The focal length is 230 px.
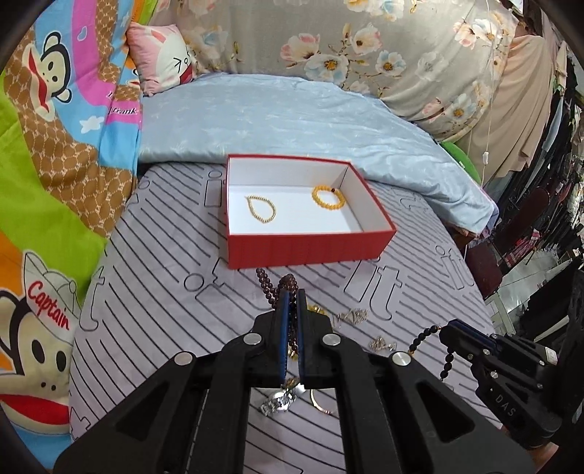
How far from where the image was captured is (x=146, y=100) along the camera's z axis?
0.561 m

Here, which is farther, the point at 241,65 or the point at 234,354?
the point at 241,65

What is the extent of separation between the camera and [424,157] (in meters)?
0.676

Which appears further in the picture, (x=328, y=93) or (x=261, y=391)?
(x=328, y=93)

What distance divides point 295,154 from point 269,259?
10.22 inches

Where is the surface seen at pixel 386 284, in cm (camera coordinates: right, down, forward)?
(14.2, 7.2, 31.1)

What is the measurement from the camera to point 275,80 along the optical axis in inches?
34.96

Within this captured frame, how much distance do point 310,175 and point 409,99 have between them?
1.057 meters

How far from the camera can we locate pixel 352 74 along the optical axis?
93.3 cm

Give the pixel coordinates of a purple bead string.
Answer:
(269,287)

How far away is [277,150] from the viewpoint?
437 millimetres

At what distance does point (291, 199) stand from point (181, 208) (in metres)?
0.190

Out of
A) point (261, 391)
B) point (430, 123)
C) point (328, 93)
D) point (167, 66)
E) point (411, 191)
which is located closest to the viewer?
point (261, 391)

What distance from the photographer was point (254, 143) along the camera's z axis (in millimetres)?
443

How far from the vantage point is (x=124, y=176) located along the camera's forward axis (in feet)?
1.110

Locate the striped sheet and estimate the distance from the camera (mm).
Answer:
(164, 255), 267 mm

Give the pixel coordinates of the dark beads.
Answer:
(426, 333)

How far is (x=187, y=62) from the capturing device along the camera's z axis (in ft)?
2.280

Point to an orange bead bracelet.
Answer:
(327,197)

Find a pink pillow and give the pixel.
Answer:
(161,55)

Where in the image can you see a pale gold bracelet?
(261, 210)

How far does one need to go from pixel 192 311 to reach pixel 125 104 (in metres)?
0.579

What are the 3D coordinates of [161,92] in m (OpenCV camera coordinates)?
(-0.509, -0.563, 0.631)
